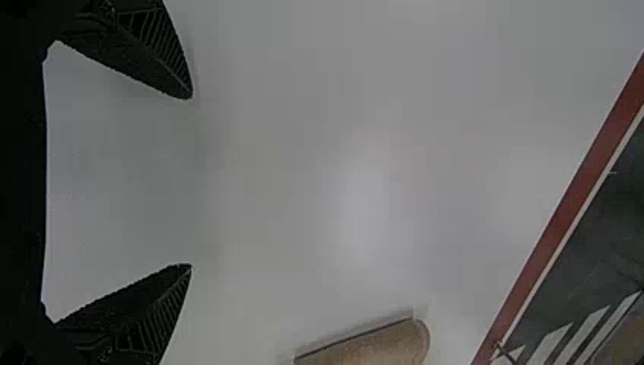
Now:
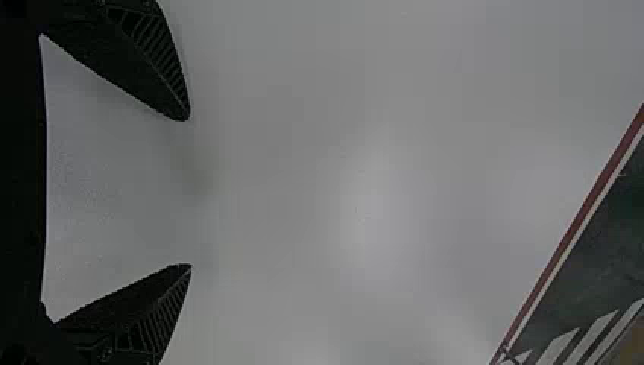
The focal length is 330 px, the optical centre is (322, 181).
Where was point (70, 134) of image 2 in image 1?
[76, 129]
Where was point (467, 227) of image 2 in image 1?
[450, 219]
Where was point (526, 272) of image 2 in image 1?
[509, 264]
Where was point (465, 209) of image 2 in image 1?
[448, 201]
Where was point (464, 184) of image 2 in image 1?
[445, 178]
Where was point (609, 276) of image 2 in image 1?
[601, 272]
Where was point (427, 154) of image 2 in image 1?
[409, 149]
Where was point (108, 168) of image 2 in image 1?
[110, 160]
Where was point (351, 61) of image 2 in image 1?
[335, 62]
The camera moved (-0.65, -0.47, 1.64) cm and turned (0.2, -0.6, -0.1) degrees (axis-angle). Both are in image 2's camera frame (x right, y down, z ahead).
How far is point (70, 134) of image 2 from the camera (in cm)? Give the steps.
In image 1: (76, 129)
Lens distortion: small
Corrected for the turn = (76, 129) rotated by (-0.2, 0.6, 0.1) degrees = (82, 130)
Disparity in x = 82 − 70 = 12 px
Pixels from centre = 82 − 322 = -240 px
Depth = (focal length × move right − pixels from centre × move ahead) ÷ disparity = (330 × (-0.65) − (-240) × 1.64) ÷ 12 = (-214.5 − (-393.6)) ÷ 12 = 179.1 ÷ 12 = 14.9 cm
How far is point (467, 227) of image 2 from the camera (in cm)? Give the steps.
In image 1: (450, 219)
Lens distortion: small
Corrected for the turn = (450, 219) rotated by (-0.2, 0.6, 0.1) degrees = (454, 221)
Disparity in x = 454 − 467 = -13 px
Pixels from centre = 454 − 322 = 132 px
Depth = (focal length × move right − pixels from centre × move ahead) ÷ disparity = (330 × (-0.65) − 132 × 1.64) ÷ (-13) = (-214.5 − 216.48) ÷ (-13) = -430.98 ÷ (-13) = 33.2 cm
